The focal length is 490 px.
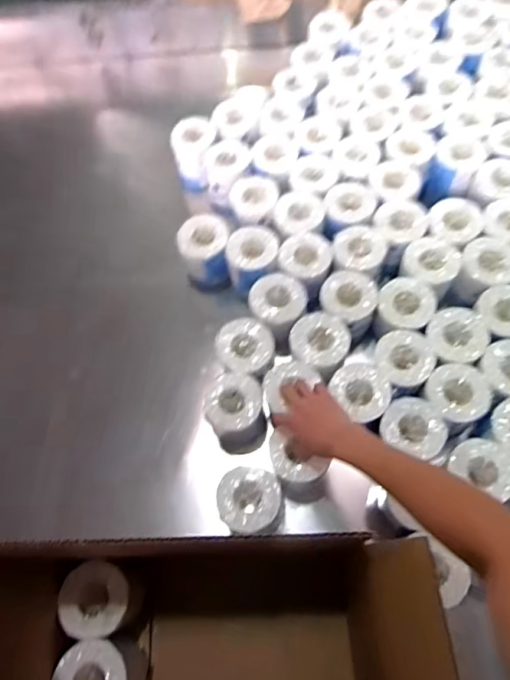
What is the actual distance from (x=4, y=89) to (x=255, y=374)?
3.894 feet

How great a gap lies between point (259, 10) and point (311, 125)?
411 millimetres

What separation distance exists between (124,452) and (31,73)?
3.863ft

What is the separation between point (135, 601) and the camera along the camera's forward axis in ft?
2.396

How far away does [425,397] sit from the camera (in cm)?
75.6

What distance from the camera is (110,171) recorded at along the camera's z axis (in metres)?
1.297

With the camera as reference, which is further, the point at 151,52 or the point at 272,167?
the point at 151,52

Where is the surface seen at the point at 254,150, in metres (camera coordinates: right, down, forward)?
(-0.001, -0.387, 0.999)

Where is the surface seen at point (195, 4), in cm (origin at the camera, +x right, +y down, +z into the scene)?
(-14.3, -80.9, 118.1)

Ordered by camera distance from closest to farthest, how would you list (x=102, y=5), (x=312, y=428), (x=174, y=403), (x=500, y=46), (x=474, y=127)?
(x=312, y=428) < (x=174, y=403) < (x=474, y=127) < (x=500, y=46) < (x=102, y=5)

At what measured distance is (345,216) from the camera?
2.979 ft

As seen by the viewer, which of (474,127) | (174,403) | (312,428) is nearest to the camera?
(312,428)

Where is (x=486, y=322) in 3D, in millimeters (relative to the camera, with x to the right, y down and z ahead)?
(376, -28, 793)

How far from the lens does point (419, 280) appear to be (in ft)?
2.722

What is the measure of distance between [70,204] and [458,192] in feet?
2.788

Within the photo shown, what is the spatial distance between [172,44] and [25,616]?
1.278m

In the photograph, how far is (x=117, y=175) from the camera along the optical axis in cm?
130.6

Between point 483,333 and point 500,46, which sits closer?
point 483,333

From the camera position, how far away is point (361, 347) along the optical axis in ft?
3.118

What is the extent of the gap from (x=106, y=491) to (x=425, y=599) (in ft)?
2.001

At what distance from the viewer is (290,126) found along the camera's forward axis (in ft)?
3.355

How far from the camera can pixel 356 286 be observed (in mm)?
834

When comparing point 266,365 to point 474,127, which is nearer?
point 266,365
